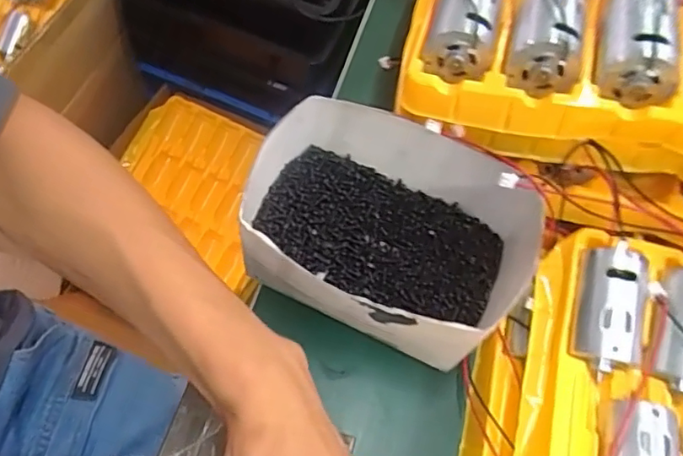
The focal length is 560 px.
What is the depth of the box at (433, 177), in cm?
32.2
